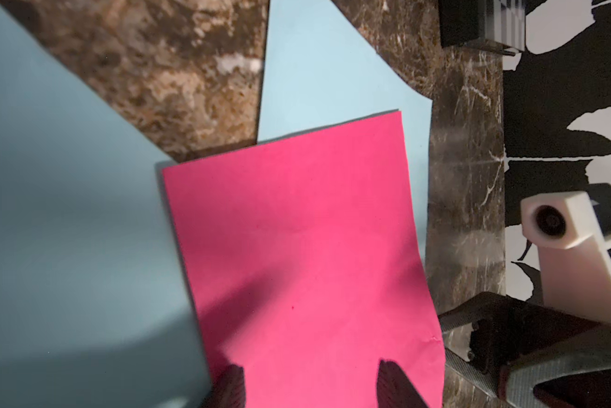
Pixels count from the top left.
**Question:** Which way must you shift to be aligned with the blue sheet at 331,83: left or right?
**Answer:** right

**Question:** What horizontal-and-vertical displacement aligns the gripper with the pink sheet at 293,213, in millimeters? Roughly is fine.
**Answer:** left by 5 millimeters and up by 31 millimeters

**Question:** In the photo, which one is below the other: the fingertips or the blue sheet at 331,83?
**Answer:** the fingertips

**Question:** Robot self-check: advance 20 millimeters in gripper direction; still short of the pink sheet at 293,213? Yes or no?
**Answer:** yes

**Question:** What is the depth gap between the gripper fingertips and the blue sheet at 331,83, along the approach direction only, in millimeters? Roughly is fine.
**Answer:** around 77 millimeters

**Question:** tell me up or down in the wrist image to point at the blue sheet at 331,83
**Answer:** up

